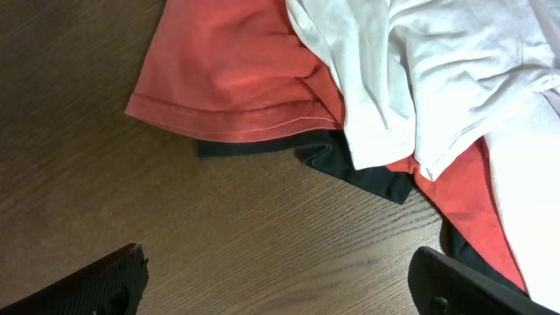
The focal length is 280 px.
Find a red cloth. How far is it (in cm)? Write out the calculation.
Pixel: (236, 86)
Endpoints: (142, 70), (327, 70)
Size in the image = 327 − 142 = 185 px
Physical size ≈ 12.9 cm
Depth = focal length × physical size ÷ size in the image = 280 × 12.9 ÷ 185 = 19.5 cm
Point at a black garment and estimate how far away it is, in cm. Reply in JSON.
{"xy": [319, 145], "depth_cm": 19.1}
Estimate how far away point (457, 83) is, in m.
0.173
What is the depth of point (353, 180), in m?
0.202
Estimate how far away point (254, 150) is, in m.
0.200
